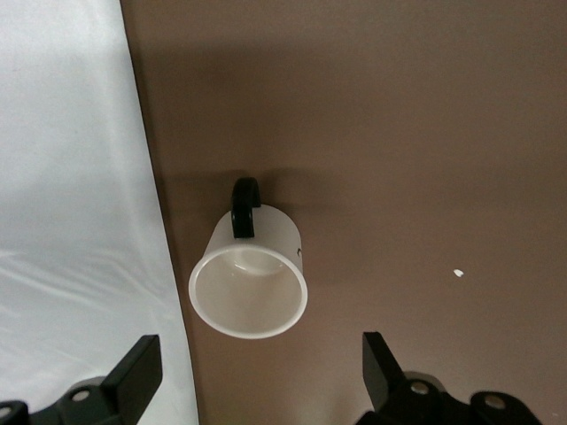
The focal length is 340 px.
1. right of the claw: the white mug?
no
